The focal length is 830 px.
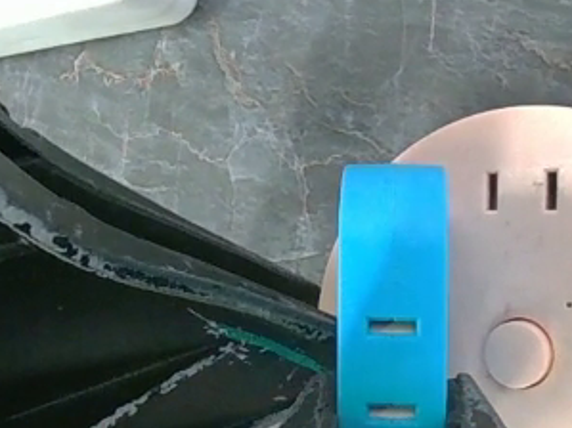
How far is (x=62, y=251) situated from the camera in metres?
0.125

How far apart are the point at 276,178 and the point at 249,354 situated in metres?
0.084

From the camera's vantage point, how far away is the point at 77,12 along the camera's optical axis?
24.4cm

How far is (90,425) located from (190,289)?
0.098 ft

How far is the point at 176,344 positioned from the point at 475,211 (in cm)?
6.6

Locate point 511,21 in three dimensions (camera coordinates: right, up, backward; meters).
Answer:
(0.055, 0.046, -0.200)

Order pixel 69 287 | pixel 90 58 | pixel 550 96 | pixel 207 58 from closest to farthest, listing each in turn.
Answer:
pixel 69 287 → pixel 550 96 → pixel 207 58 → pixel 90 58

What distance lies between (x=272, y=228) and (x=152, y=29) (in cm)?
7.5

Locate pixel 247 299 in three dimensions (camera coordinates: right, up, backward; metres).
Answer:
(-0.007, -0.016, -0.156)

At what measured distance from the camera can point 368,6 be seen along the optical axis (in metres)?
0.222

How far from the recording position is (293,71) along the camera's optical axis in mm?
234

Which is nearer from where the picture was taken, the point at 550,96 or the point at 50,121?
the point at 550,96

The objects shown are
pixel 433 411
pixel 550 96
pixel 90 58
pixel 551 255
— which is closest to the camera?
pixel 433 411

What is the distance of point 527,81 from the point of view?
0.645 feet

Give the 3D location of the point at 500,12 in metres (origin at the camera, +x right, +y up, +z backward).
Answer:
(0.053, 0.049, -0.201)

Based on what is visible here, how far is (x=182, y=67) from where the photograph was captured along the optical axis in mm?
256

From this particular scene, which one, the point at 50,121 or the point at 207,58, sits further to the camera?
the point at 50,121

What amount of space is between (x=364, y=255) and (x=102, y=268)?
4.1 centimetres

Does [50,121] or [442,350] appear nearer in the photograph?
[442,350]

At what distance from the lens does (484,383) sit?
0.542 ft

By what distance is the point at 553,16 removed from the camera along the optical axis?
0.636ft

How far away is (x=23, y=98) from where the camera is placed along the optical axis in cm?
29.4

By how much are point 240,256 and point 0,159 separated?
66mm
